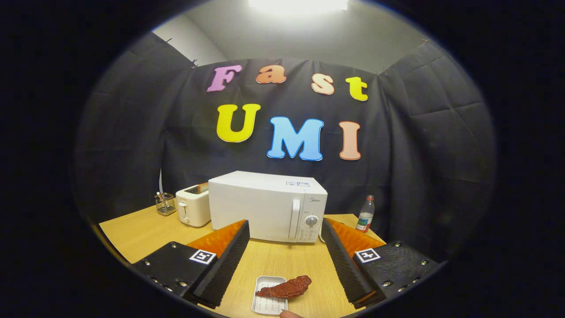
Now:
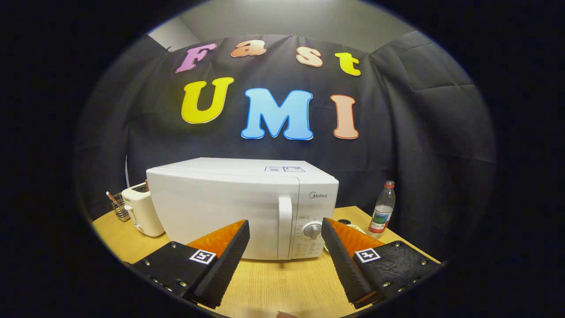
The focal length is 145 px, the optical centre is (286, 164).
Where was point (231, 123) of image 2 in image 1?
[259, 144]
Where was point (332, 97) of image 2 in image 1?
[340, 124]
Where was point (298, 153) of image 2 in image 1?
[310, 171]
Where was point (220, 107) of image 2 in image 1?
[250, 130]
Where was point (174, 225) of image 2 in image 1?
[222, 216]
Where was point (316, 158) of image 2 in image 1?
[324, 175]
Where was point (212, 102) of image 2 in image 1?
[244, 125]
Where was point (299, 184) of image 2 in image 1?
[305, 193]
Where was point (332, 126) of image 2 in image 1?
[339, 149]
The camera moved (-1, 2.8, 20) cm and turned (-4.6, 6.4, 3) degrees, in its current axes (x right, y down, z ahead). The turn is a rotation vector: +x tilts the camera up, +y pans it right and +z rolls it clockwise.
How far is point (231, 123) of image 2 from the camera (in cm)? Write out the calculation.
In image 1: (259, 144)
Lens distortion: too large to triangulate
Estimated depth: about 62.1 cm
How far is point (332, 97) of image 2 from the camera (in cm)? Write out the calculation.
In image 1: (340, 124)
Lens distortion: too large to triangulate
Estimated depth: about 68.4 cm
